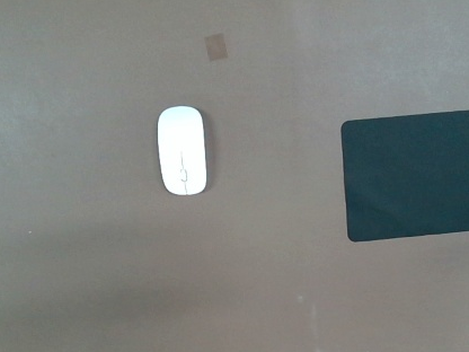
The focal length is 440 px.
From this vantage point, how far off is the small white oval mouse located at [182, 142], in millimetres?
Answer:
The distance between the lens and the small white oval mouse located at [182, 142] is 564 millimetres.
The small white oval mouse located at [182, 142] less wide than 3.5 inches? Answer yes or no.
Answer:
yes
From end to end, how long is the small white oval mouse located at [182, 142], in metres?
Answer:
Measured end to end, the small white oval mouse located at [182, 142] is approximately 0.113 metres.
